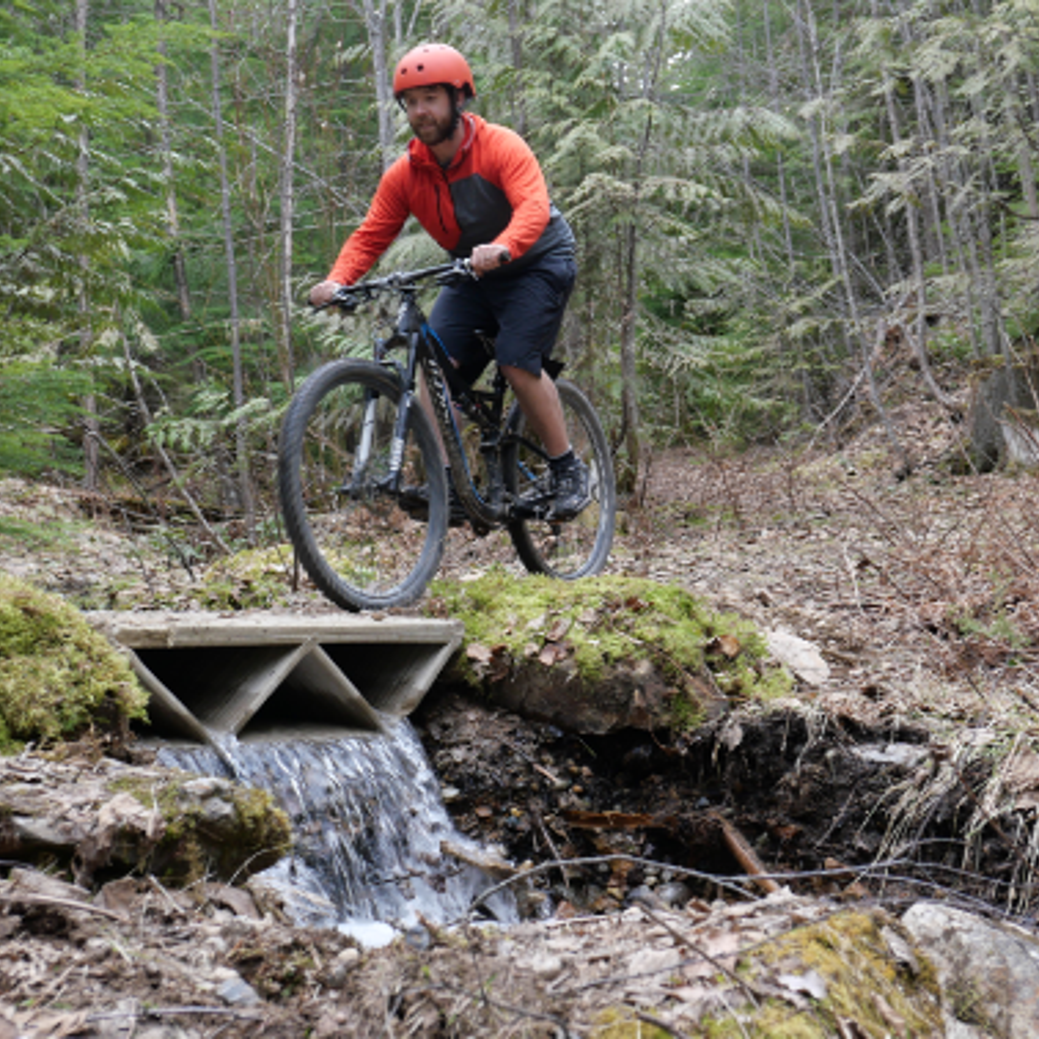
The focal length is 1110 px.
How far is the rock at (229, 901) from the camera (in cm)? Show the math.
Edge pixels: (203, 886), (261, 915)
Real size ≈ 15.3 cm
Apparent size = sqrt((261 - 203)^2 + (915 - 886)^2) = 65 px
Depth = focal length * real size / apparent size = 1110 * 15.3 / 65 = 261.3 cm
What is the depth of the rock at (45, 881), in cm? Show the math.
Edge pixels: (10, 871), (88, 900)
Real size ≈ 17.6 cm
Apparent size = sqrt((88 - 10)^2 + (900 - 871)^2) = 83 px
Depth = focal length * real size / apparent size = 1110 * 17.6 / 83 = 235.4 cm
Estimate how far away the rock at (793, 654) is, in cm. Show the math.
Edge pixels: (768, 631), (826, 682)
Real size ≈ 37.9 cm
Apparent size = sqrt((826 - 768)^2 + (682 - 631)^2) = 77 px
Depth = focal length * real size / apparent size = 1110 * 37.9 / 77 = 546.4 cm
